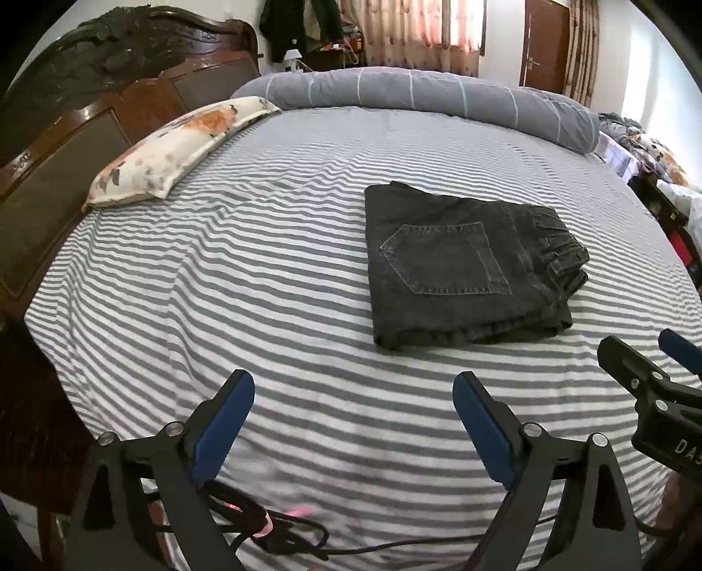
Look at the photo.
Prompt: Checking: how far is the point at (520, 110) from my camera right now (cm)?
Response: 66.6 cm

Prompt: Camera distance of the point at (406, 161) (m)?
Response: 0.482 m

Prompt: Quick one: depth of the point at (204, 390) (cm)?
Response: 21.8 cm

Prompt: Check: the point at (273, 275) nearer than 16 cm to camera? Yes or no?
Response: No

